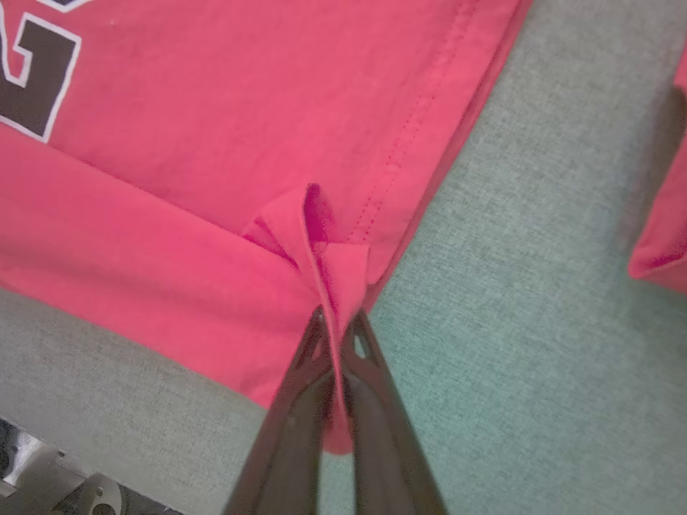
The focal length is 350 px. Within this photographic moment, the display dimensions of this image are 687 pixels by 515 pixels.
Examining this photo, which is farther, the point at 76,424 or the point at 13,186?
the point at 76,424

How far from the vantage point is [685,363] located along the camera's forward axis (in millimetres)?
128

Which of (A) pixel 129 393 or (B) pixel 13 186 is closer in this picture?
(B) pixel 13 186

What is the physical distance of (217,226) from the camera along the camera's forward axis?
0.12 metres

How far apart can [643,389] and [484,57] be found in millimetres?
135

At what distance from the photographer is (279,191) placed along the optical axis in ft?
0.43

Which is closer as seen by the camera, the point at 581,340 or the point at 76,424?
the point at 581,340

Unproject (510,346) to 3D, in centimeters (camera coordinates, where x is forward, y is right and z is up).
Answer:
(13.1, 6.3, -3.3)

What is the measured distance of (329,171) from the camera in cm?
12.9

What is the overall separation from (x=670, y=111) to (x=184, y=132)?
175 millimetres

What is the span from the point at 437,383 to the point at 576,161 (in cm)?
9.5

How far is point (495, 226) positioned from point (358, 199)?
5.0 cm

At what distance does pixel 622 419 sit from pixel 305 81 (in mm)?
174

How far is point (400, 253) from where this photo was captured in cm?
13.1

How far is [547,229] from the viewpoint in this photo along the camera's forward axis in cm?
12.8

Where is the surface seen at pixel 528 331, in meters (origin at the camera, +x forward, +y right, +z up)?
(0.131, 0.069, -0.028)

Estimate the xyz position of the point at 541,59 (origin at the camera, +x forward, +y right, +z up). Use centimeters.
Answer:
(12.7, 6.9, 6.9)

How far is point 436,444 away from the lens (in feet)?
0.45

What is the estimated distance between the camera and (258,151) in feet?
0.43

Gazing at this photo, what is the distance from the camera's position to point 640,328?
0.421 ft

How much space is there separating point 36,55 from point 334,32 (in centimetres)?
11.7
